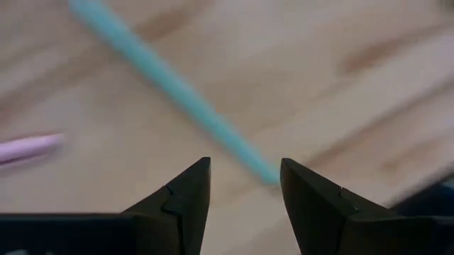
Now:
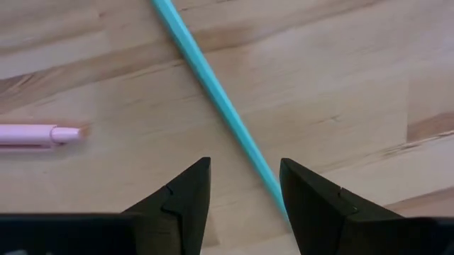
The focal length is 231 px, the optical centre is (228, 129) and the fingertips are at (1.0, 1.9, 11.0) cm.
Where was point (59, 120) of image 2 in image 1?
[35, 131]
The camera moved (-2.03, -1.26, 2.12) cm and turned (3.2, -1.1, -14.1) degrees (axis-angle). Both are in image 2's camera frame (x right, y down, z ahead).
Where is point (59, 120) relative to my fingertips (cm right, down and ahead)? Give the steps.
Same point in image 1: (35, 131)
Lens distortion: small
Without the rotation = (35, 131) rotated by (-3.2, 1.1, 14.1) degrees = (47, 98)
Parallax in y = 98 - 120 = -22 px
Pixels from centre = 98 - 129 = -31 px
Depth = (focal length * move down - pixels from centre * move ahead) / parallax = (231 * (-1.26) - (-31) * 2.12) / (-22) = (-291.06 - (-65.72)) / (-22) = -225.34 / (-22) = 10.2 cm
Right of the camera = (x - centre x) * depth / focal length = (59 - 228) * 10.2 / 231 = -7.5 cm
Down from the camera = (y - centre y) * depth / focal length = (120 - 129) * 10.2 / 231 = -0.4 cm
Offset = (right, down, depth) - fingertips = (-7.5, -0.4, 10.2) - (1.0, 1.9, 11.0) = (-8.5, -2.3, -0.8) cm
Is that point where the fingertips would close? no
